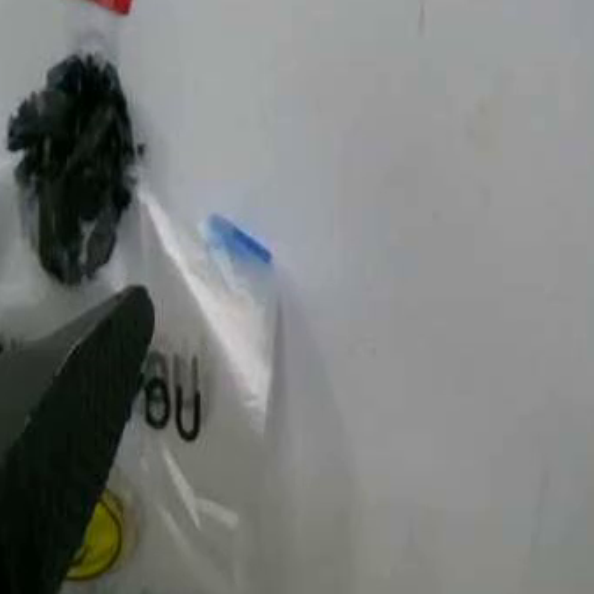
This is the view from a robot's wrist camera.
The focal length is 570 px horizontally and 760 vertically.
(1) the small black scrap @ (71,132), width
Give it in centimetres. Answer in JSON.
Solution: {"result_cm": 9.3}
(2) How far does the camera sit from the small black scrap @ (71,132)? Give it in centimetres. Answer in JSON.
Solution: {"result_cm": 41.6}
